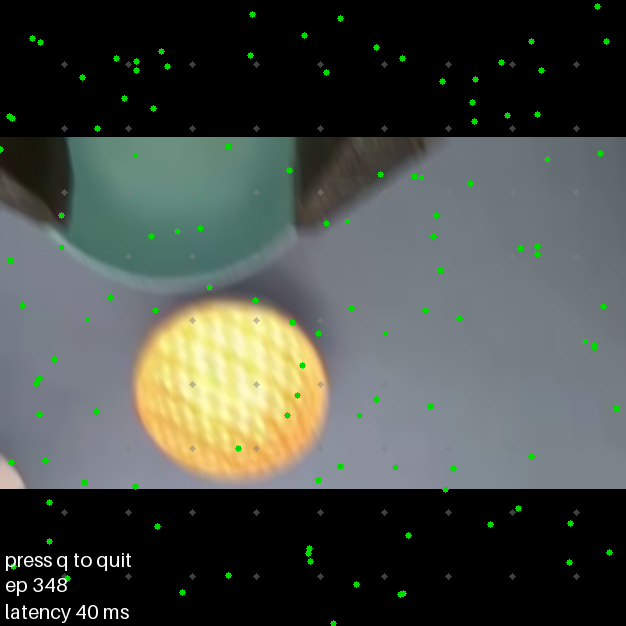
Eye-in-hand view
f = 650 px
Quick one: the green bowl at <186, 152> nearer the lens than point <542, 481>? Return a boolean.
true

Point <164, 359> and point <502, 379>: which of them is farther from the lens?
point <502, 379>

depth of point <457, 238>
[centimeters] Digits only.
43.1

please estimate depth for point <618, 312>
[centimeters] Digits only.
45.5

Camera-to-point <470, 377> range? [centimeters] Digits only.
46.8

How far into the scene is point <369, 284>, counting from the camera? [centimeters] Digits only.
44.0

